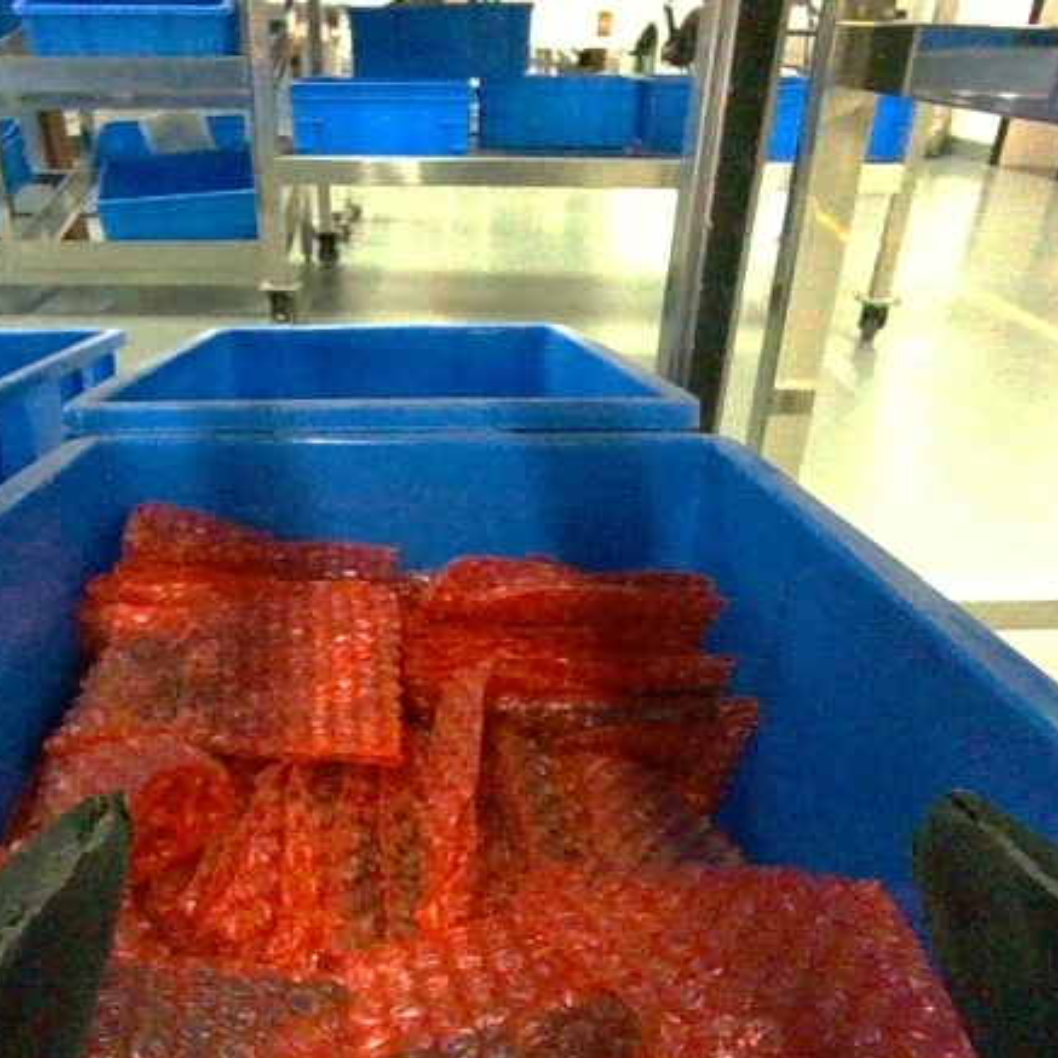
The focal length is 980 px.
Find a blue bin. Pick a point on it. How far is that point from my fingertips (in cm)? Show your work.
Where the fingertips would meet: pixel (511, 823), depth ≈ 10.1 cm
Blue bin: pixel (524, 376), depth ≈ 95.8 cm
Forward = object depth - fingertip depth = 95.8 - 10.1 = 85.7 cm
Right of the fingertips ≈ 8.8 cm
Down from the fingertips ≈ -24.6 cm
Total distance = √(forward² + right² + down²) = √(85.7² + 8.8² + (-24.6)²) = 89.6 cm
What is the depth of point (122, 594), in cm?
45.3
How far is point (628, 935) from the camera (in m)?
0.25
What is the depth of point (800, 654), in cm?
37.6
